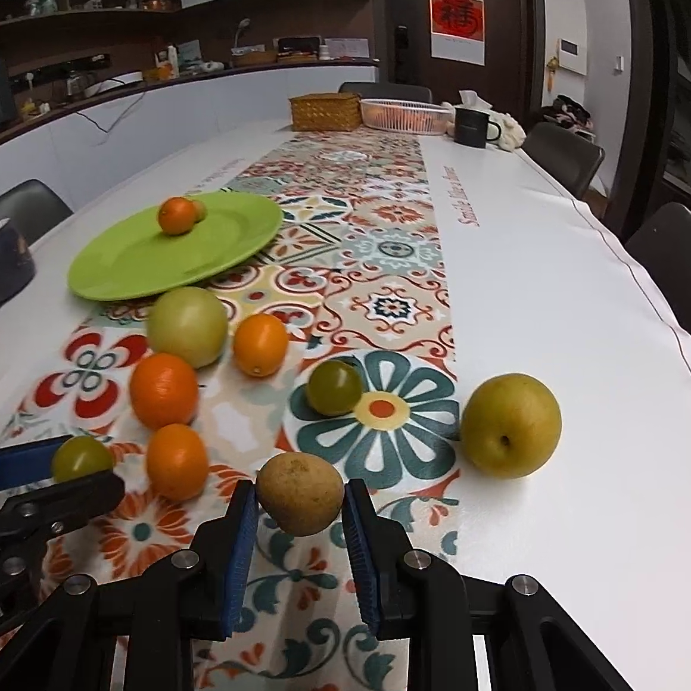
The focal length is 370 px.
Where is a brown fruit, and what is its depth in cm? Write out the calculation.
Position in the image: (301, 492)
Edge pixels: (268, 459), (332, 523)
Size in the image = sqrt((332 - 268)^2 + (523 - 459)^2) = 91 px
Physical size: about 2.8 cm
Depth = focal length * physical size / size in the image = 370 * 2.8 / 91 = 11.4 cm
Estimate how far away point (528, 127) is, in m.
1.433
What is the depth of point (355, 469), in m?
0.168
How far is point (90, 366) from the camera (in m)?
0.231
